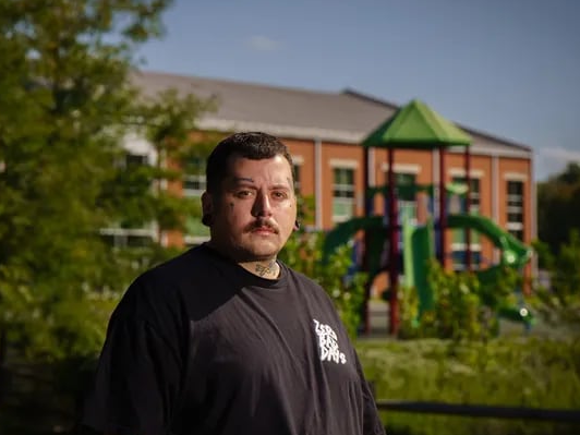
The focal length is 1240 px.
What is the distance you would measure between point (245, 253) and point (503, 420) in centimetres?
948

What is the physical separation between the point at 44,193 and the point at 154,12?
508 centimetres

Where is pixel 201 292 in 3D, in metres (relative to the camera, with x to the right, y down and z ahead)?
(-0.23, 0.20, 3.27)

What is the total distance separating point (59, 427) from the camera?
15.1 m

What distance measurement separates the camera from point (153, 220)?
724 inches

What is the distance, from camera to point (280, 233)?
3.39 metres

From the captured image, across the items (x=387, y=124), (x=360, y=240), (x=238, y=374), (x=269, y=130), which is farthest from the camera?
(x=269, y=130)

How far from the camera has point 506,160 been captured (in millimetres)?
64023

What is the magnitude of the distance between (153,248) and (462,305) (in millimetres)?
4540

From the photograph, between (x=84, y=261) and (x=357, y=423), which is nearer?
(x=357, y=423)

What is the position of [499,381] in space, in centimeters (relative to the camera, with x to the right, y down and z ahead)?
(233, 182, 1379)

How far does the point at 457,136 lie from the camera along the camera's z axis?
1255 inches

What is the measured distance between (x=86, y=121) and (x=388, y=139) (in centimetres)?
1539

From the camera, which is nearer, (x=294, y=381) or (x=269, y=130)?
(x=294, y=381)

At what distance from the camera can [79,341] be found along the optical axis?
561 inches

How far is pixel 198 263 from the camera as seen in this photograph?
11.0ft

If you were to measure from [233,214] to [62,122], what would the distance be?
13.3 m

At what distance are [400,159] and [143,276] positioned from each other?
56218 millimetres

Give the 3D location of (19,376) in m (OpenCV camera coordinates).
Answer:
(-3.60, 2.12, 16.38)

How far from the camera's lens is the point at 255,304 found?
333 centimetres

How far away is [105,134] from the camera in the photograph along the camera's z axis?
17.4m

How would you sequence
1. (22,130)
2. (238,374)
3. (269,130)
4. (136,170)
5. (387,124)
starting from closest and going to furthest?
(238,374), (22,130), (136,170), (387,124), (269,130)

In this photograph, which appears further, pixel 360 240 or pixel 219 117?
pixel 219 117
